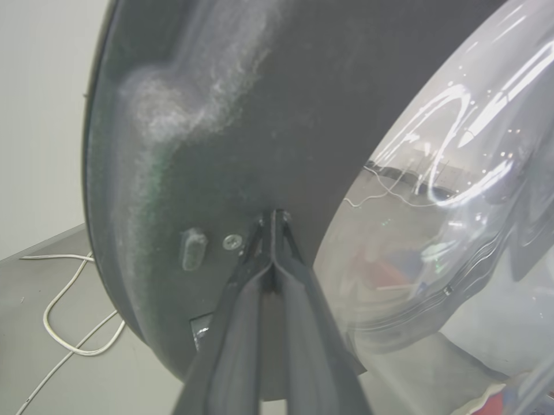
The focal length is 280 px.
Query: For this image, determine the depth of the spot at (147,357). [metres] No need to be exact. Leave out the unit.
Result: 0.59
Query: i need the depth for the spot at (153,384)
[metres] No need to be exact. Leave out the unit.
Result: 0.55
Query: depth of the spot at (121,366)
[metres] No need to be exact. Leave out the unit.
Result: 0.58
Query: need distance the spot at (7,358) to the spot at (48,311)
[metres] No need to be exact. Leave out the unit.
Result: 0.11
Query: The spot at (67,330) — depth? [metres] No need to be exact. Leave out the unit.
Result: 0.64
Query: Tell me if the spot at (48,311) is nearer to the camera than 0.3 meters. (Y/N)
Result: N
